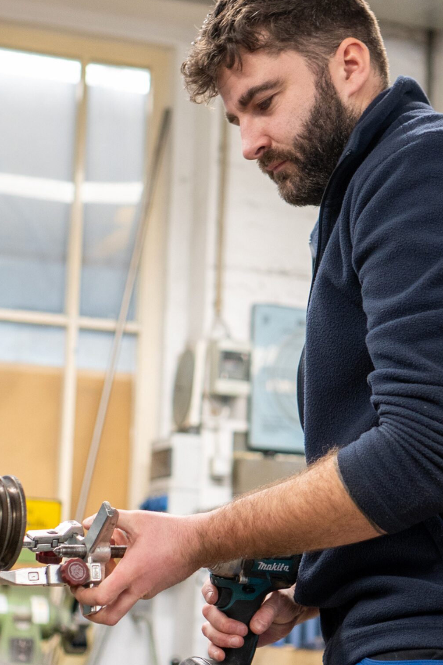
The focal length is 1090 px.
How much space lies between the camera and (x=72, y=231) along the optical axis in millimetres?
4646

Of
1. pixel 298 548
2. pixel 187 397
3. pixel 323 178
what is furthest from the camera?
pixel 187 397

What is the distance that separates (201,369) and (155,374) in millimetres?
450

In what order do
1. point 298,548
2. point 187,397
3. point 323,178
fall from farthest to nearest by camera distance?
point 187,397 > point 323,178 > point 298,548

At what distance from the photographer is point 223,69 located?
4.49 feet

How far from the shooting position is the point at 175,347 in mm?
4627

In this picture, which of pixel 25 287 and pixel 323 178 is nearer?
pixel 323 178

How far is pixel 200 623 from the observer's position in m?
4.18

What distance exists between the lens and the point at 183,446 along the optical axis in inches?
168

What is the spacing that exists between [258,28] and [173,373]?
3.34 metres

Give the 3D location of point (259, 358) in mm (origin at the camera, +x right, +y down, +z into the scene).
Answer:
(151, 105, 4355)

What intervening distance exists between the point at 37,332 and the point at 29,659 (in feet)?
5.44

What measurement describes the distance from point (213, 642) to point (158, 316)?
3479mm

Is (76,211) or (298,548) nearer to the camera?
(298,548)

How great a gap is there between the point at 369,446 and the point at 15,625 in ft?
8.58

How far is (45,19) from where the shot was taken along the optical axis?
463 cm

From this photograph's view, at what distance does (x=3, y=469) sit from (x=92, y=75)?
1742 mm

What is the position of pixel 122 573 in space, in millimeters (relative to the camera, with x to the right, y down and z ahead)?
(-98, 238, 1080)

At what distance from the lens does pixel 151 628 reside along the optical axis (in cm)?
414

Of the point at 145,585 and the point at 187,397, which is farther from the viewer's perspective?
the point at 187,397

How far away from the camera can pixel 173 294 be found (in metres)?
4.65

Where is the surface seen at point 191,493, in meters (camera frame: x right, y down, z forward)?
(-0.12, 0.62, 4.26)

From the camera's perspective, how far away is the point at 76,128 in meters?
4.73
